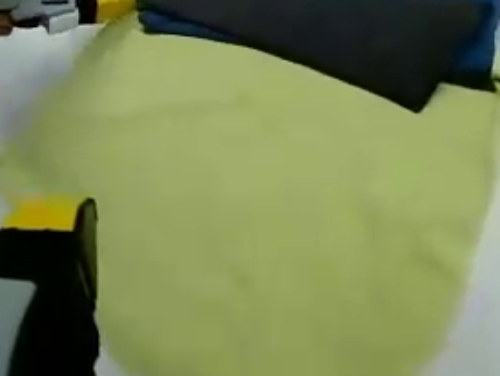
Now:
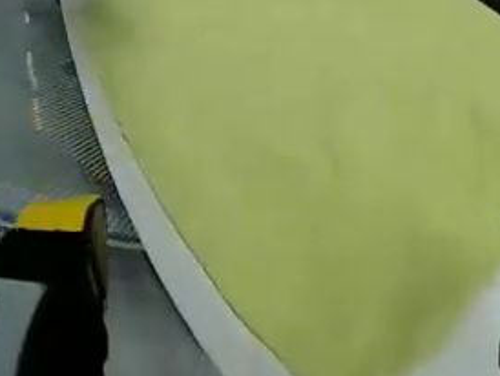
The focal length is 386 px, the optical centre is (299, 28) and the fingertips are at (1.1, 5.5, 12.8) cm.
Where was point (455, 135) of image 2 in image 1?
[351, 236]
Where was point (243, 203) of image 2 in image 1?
[178, 344]
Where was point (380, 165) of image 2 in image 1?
[287, 283]
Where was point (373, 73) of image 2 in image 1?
[258, 192]
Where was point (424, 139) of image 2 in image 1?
[322, 247]
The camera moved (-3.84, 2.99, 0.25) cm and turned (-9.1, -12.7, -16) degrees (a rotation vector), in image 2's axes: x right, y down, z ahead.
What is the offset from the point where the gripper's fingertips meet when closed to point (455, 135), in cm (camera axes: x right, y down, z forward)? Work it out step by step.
Same point in image 1: (351, 236)
Lens distortion: too large to triangulate
Depth ≈ 17.2 cm
Right of the camera ≈ 7.6 cm
Down from the camera ≈ 5.2 cm
Offset = (right, down, depth) − fingertips = (7.6, 5.2, 17.2) − (1.1, 5.5, 12.8) = (6.5, -0.3, 4.4) cm
Between the fingers? no
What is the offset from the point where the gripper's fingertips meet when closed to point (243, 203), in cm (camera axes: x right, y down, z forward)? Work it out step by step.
Same point in image 1: (178, 344)
Lens distortion: too large to triangulate
Depth ≈ 17.4 cm
Right of the camera ≈ -2.7 cm
Down from the camera ≈ 8.6 cm
Offset = (right, down, depth) − fingertips = (-2.7, 8.6, 17.4) − (1.1, 5.5, 12.8) = (-3.8, 3.1, 4.6) cm
Between the fingers? no
